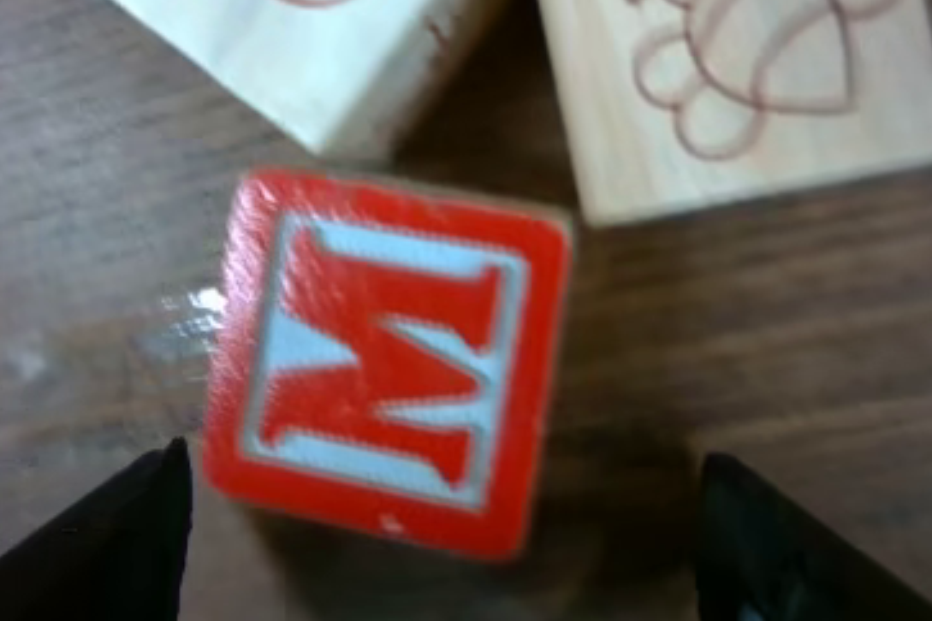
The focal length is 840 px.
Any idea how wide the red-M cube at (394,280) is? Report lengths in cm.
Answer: Around 2.9 centimeters.
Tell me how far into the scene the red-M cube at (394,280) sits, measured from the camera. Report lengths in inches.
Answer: Around 2.8 inches.
